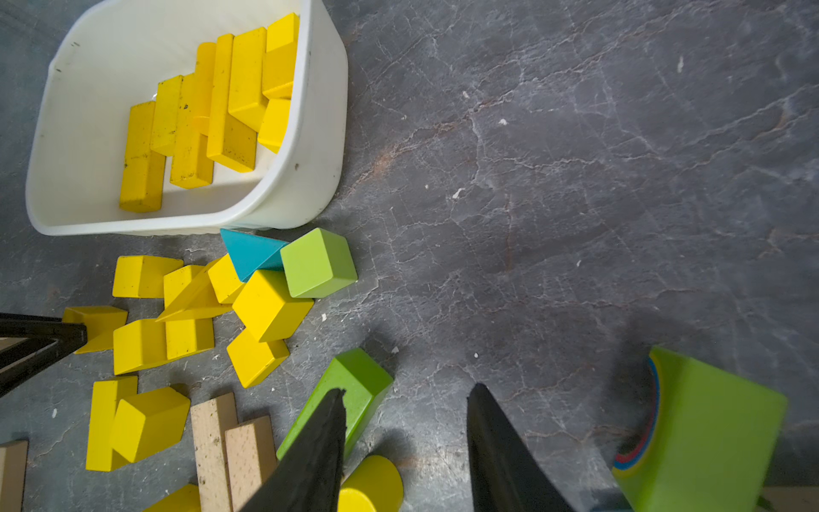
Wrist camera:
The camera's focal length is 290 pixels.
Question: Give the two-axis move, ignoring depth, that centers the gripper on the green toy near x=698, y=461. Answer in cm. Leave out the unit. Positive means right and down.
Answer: (10.3, 1.9)

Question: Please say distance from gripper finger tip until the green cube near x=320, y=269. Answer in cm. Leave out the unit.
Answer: 9.0

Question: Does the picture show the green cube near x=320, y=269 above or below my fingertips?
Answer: Above

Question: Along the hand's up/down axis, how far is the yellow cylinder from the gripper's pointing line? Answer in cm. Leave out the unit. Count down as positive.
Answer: 7.5

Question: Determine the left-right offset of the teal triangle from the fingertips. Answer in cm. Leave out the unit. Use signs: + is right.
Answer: -9.6

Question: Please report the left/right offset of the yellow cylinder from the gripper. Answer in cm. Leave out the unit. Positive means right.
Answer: -1.5

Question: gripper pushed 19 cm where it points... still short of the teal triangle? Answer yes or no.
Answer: No

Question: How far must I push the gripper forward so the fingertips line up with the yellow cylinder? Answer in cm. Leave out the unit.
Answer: 1.5

